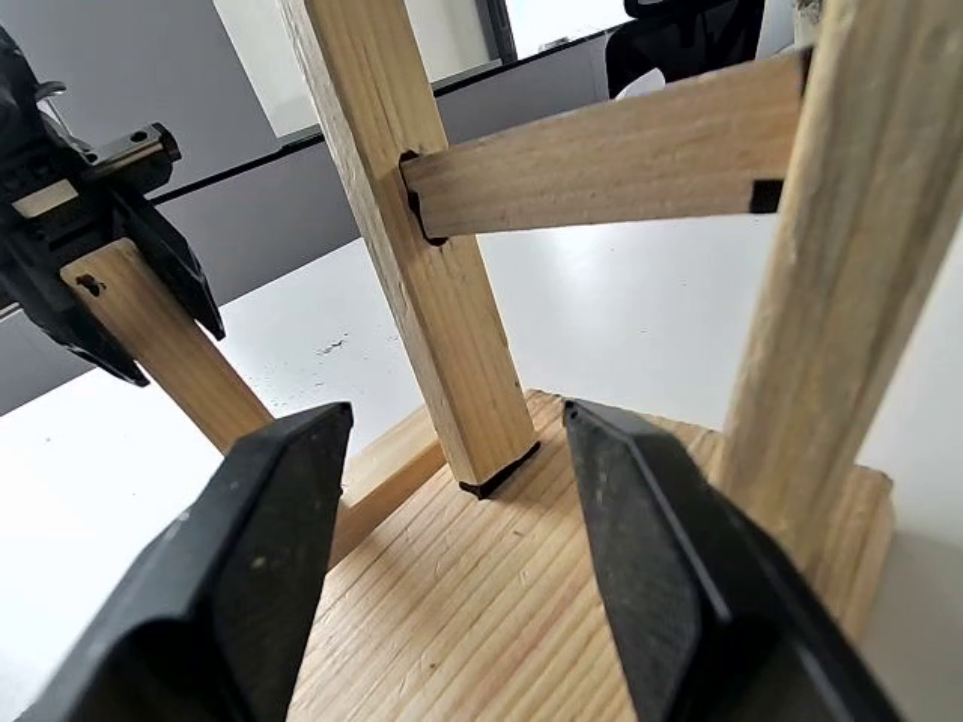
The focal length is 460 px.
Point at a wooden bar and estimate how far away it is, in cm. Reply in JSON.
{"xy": [683, 151], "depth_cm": 8.3}
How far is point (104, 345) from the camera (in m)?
0.16
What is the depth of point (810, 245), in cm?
6.6
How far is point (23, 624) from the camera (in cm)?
23.7
